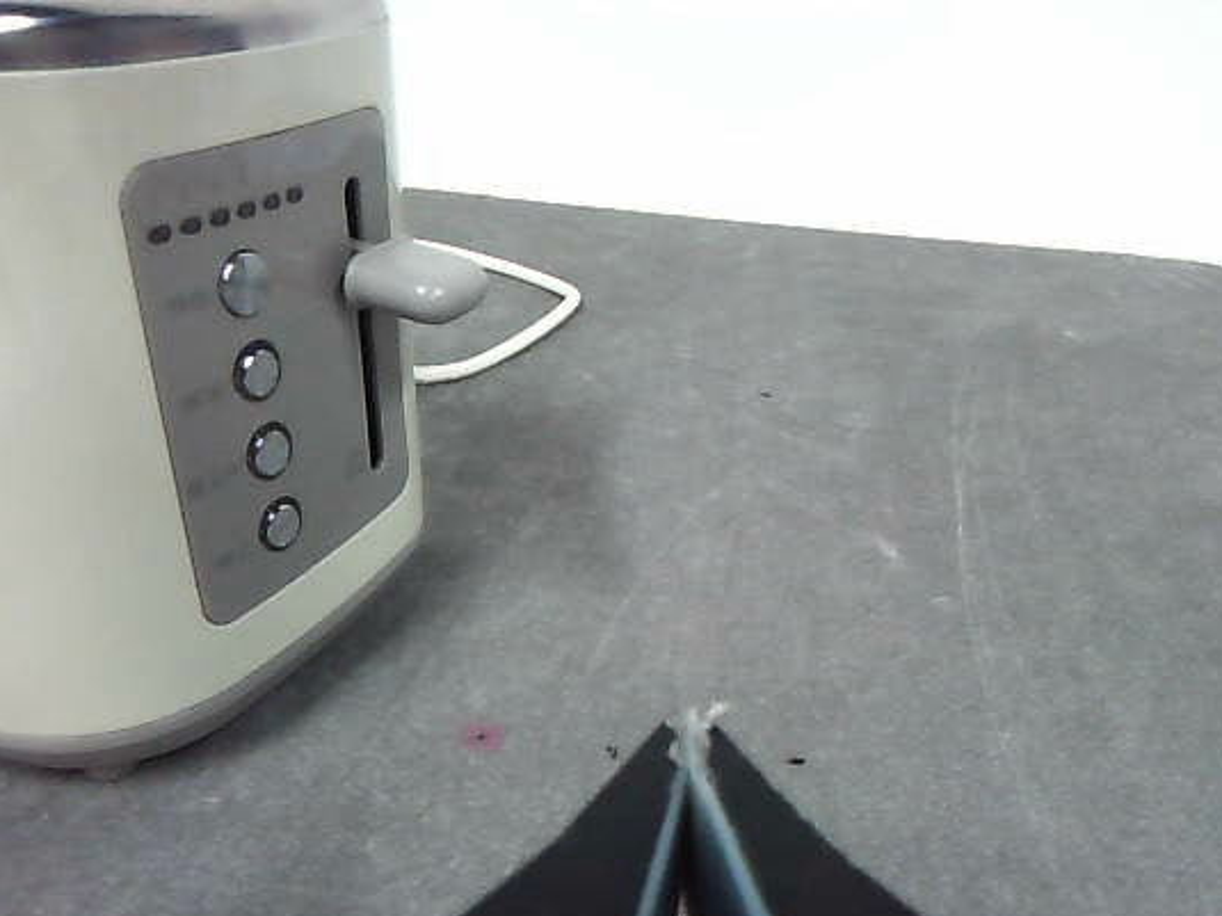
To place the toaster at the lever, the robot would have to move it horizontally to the right in the image.
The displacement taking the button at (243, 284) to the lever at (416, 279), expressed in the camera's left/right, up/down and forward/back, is 0.031 m right, 0.007 m up and 0.023 m forward.
